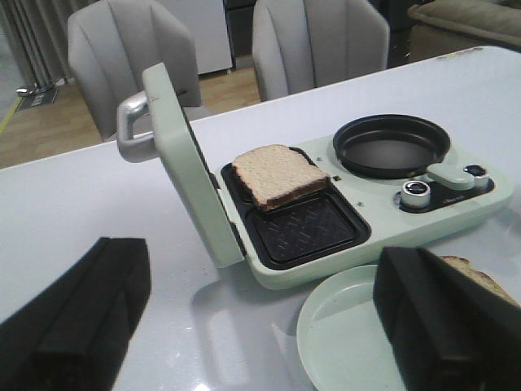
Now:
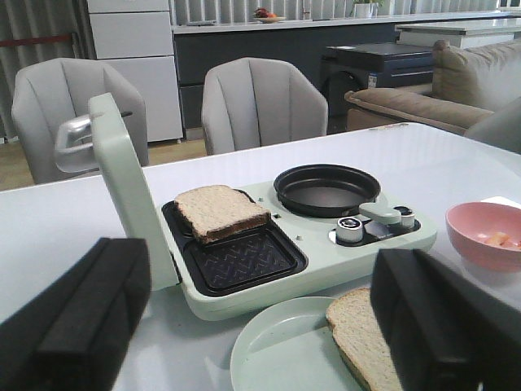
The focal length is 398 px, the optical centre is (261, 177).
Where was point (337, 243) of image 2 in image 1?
[402, 209]
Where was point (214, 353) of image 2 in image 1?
[281, 320]
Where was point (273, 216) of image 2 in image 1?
[333, 178]
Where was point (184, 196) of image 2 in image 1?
[241, 159]
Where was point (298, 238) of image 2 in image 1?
[360, 204]
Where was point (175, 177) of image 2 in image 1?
[230, 129]
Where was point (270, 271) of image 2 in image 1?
[332, 241]
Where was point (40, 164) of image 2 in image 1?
[99, 109]
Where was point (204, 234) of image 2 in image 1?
[264, 202]
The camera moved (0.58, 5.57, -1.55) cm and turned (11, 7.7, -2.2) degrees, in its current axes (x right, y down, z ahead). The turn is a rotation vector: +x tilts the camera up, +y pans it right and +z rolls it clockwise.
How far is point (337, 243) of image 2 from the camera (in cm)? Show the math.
Match in image 1: (402, 209)
Lens distortion: small
With the camera's turn undone = (402, 209) rotated by (-11, -7.7, 2.2) degrees = (345, 290)
Shift in y = 290 - 243 = 47 px
Pixels from centre = 290 - 177 = 113 px
Depth = (focal length * move down - pixels from centre * move ahead) / shift = (398 * 5.57 - 113 * (-1.55)) / 47 = (2216.86 - (-175.15)) / 47 = 2392.01 / 47 = 50.9 cm
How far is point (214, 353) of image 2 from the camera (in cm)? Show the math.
Match in image 1: (281, 320)
Lens distortion: small
With the camera's turn undone = (281, 320) rotated by (-11, -7.7, 2.2) degrees = (219, 414)
Shift in y = 414 - 353 = 61 px
Pixels from centre = 414 - 177 = 237 px
Depth = (focal length * move down - pixels from centre * move ahead) / shift = (398 * 5.57 - 237 * (-1.55)) / 61 = (2216.86 - (-367.35)) / 61 = 2584.21 / 61 = 42.4 cm
